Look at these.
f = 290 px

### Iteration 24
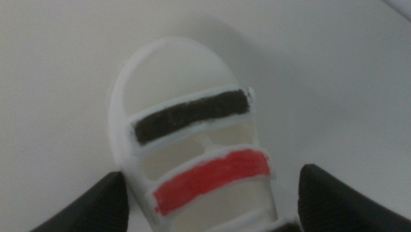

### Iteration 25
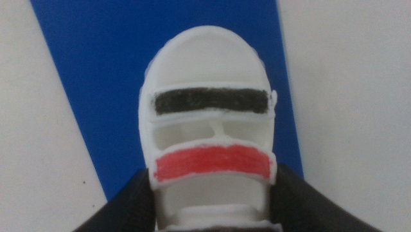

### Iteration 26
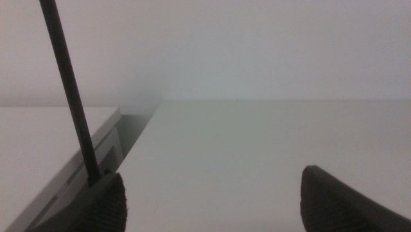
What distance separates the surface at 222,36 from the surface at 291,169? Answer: 0.311 m.
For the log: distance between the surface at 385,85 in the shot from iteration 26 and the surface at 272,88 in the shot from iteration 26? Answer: 0.223 m.
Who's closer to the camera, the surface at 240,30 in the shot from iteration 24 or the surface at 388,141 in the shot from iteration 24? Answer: The surface at 240,30 in the shot from iteration 24.
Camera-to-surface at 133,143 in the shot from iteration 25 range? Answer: 0.133 m.
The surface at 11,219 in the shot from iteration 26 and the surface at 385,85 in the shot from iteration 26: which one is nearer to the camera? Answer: The surface at 11,219 in the shot from iteration 26.
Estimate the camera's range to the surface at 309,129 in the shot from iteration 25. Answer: 0.139 m.
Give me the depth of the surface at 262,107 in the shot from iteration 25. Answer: 0.101 m.
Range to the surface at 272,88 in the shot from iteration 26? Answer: 0.625 m.
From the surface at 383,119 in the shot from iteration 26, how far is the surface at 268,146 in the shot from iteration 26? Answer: 0.227 m.
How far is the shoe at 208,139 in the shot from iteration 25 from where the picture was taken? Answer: 0.094 m.
